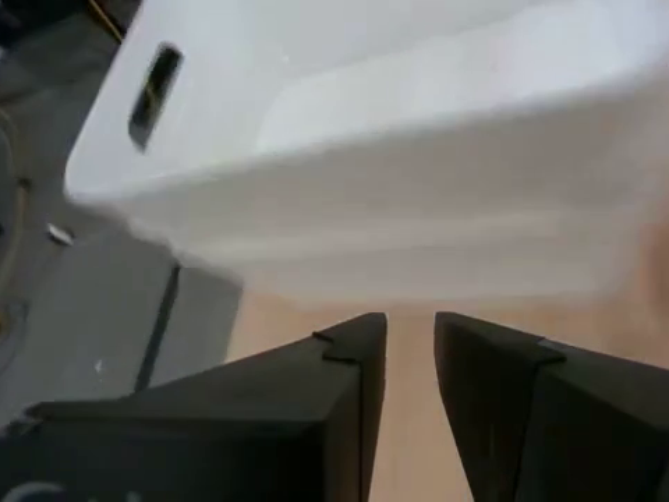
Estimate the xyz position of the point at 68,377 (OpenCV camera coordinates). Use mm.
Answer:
(-959, 458, 1699)

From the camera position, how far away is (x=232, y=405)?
0.045 meters

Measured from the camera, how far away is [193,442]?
0.038 meters

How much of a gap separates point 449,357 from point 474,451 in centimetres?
1.8

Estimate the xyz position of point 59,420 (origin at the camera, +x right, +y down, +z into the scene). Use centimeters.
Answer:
(-2.3, 1.4, 4.0)

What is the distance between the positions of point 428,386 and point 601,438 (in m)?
0.344

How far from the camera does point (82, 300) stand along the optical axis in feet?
6.212

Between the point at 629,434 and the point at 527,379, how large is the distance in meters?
0.019

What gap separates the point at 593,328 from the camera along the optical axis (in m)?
0.330

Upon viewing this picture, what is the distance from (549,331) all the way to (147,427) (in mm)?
362

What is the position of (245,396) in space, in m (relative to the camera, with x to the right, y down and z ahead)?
(-0.009, 0.015, 0.047)

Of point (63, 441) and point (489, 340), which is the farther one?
point (489, 340)

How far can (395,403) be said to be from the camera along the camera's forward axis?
380mm

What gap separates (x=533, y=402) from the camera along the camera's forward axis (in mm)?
60

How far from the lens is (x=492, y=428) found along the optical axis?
0.073 metres

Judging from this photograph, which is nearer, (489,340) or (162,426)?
(162,426)

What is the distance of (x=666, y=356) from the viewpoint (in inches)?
11.65

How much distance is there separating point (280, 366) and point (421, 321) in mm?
359

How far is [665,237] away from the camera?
0.334m
